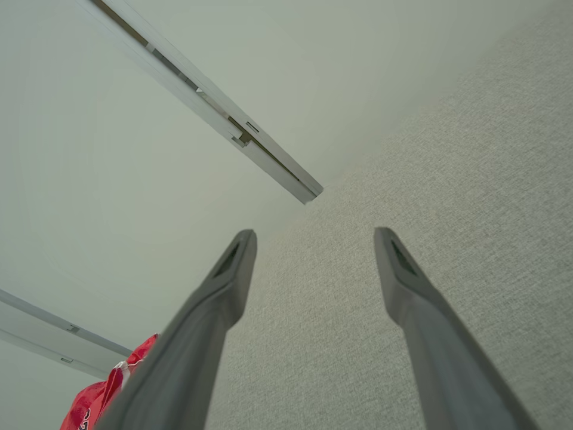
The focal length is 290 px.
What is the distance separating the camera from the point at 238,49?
0.630 m

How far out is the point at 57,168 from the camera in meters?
0.789

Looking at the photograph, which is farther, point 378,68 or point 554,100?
point 378,68

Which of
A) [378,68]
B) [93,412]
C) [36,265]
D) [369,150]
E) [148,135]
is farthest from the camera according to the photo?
[36,265]

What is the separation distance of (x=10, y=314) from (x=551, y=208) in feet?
4.973

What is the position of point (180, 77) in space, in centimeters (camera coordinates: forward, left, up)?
(66.8, 23.7, 31.0)

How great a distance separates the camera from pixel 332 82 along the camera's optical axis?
2.152ft

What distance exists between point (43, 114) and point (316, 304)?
810mm

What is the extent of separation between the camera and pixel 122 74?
663mm

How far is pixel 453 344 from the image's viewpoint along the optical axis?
0.064 m

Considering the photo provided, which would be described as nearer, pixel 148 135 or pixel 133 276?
pixel 148 135

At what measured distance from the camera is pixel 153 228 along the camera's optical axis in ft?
2.917

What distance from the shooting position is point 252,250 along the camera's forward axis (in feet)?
0.338

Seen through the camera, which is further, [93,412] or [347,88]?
[347,88]

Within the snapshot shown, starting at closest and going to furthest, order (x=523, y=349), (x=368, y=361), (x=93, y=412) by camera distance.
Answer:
(x=523, y=349) → (x=368, y=361) → (x=93, y=412)

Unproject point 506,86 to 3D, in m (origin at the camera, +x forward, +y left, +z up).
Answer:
(0.288, -0.230, 0.135)

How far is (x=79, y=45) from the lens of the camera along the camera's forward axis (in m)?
0.633

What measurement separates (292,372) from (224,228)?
0.653 m

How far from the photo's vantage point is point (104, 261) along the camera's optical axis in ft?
3.161

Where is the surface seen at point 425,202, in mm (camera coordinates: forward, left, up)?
(270, -132, 12)

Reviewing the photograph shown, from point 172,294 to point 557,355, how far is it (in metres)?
1.067

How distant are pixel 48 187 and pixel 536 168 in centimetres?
103.6

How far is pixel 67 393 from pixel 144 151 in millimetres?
1044
